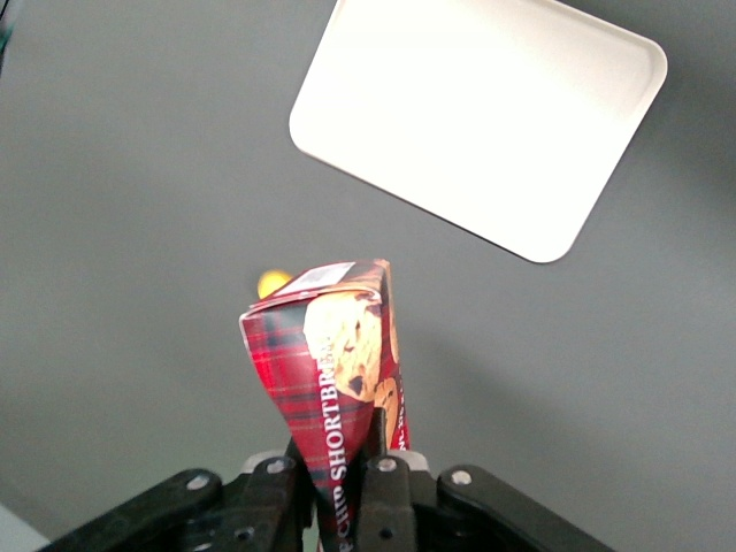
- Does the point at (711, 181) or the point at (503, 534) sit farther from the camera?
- the point at (711, 181)
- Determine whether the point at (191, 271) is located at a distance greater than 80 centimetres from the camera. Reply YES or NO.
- NO
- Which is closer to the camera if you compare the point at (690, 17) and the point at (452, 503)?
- the point at (452, 503)
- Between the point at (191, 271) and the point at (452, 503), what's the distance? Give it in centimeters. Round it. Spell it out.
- fifty-eight centimetres
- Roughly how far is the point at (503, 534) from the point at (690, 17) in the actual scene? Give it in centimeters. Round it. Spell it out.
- fifty-nine centimetres
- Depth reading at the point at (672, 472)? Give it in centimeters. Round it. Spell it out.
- fifty-three centimetres
